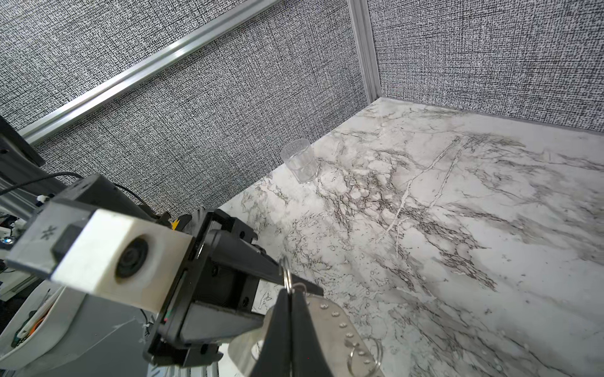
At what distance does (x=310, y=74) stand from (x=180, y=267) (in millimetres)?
683

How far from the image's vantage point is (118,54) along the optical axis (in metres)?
0.506

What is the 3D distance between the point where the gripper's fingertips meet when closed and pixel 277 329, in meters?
0.026

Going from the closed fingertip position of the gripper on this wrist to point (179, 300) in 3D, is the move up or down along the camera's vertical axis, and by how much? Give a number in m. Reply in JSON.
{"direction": "down", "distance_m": 0.026}

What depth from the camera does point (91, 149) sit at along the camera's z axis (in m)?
0.558

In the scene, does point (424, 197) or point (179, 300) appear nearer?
point (179, 300)

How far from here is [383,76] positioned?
731 mm

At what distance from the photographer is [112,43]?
19.48 inches

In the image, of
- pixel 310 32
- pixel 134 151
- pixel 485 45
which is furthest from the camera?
pixel 310 32

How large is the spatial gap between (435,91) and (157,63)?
0.739m

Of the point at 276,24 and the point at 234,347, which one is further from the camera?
the point at 276,24

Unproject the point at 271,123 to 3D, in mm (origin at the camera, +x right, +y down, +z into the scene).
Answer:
(-74, -179, 714)

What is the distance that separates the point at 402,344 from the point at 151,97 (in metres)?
0.717

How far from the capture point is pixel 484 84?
48.4 centimetres

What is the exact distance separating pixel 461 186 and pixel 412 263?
0.171 meters

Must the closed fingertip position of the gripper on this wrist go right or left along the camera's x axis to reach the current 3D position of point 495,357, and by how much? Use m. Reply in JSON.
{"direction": "right", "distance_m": 0.216}

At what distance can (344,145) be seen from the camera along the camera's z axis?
0.629 m

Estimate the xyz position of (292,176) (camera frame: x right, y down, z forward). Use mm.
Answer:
(-3, -13, 631)

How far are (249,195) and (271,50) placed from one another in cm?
41.6

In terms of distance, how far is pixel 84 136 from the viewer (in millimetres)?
543

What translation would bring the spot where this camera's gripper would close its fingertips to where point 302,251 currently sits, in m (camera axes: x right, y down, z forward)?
(0.019, 0.083, 0.328)

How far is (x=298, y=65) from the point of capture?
676 mm

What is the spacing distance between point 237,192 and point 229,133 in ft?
0.658

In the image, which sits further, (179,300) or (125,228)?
(179,300)

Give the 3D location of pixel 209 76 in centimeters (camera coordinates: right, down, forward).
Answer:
(-23.6, -27.4, 59.7)

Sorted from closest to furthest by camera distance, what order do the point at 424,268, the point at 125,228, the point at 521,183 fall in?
1. the point at 125,228
2. the point at 424,268
3. the point at 521,183

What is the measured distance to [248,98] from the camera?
2.155ft
